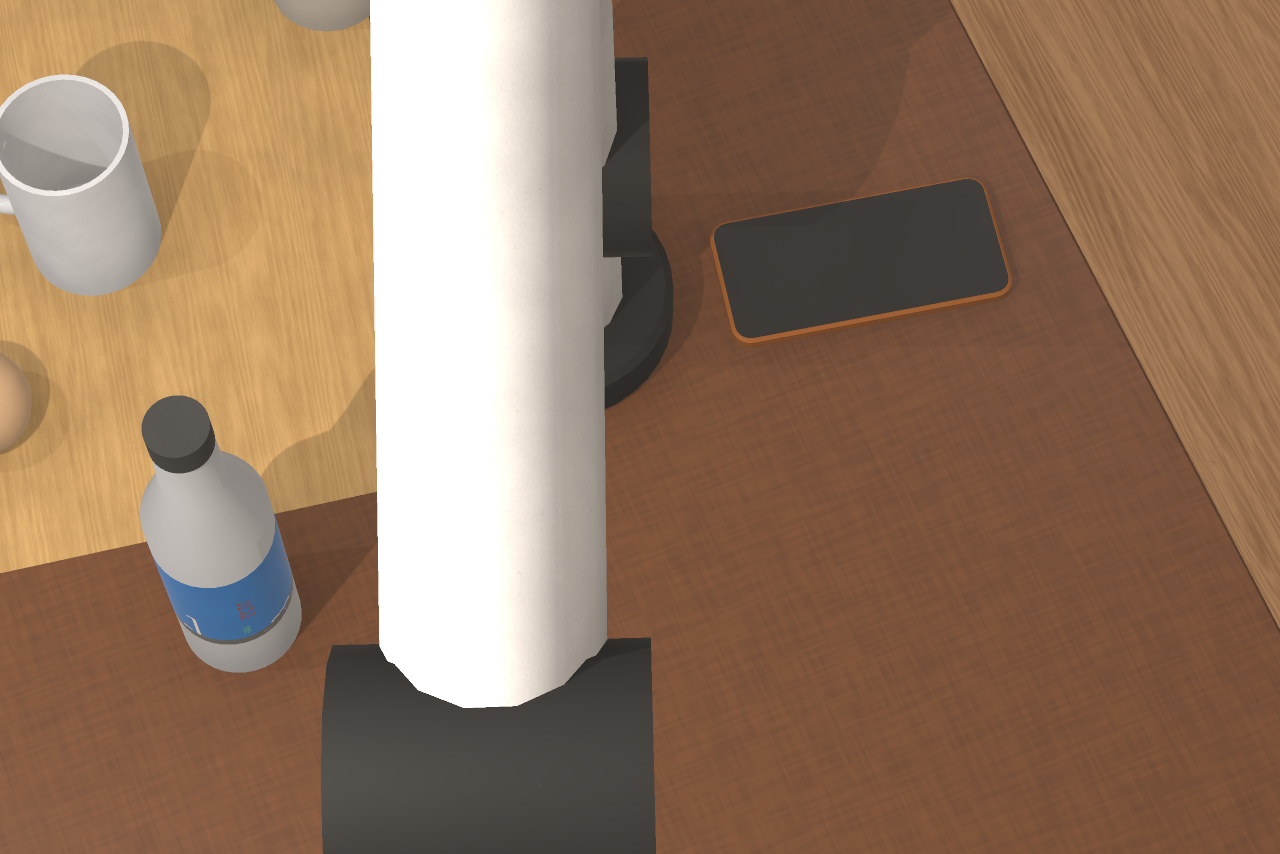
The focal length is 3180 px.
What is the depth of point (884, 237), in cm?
167.2
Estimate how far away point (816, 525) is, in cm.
161.4
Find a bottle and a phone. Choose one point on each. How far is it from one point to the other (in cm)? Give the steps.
Bottle: at (216, 542), depth: about 144.8 cm
Phone: at (860, 261), depth: about 166.7 cm
Offset in the image plane: about 33.8 cm
Depth offset = 166.7 - 144.8 = 21.9 cm
Total distance = sqrt(offset in the image plane^2 + depth offset^2) = sqrt(33.8^2 + 21.9^2) = 40.3 cm
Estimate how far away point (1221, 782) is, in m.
1.556
